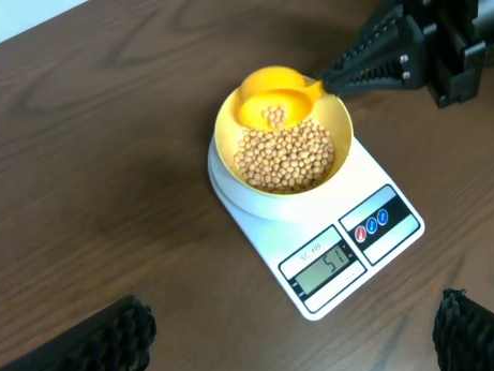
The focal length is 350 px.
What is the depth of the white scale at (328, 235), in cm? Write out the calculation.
True span ≈ 15.1 cm
Edge pixels: (251, 240), (368, 152)
Span in the image = √((368 − 251)² + (240 − 152)²) = 146 px
Depth = focal length × true span ÷ span in the image = 350 × 15.1 ÷ 146 = 36.2 cm
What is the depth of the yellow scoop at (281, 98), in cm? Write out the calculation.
True span ≈ 6.1 cm
Edge pixels: (239, 93), (313, 103)
Span in the image = √((313 − 239)² + (103 − 93)²) = 75 px
Depth = focal length × true span ÷ span in the image = 350 × 6.1 ÷ 75 = 28.5 cm
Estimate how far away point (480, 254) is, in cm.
36.0
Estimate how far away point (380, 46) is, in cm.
24.1
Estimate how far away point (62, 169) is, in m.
0.365
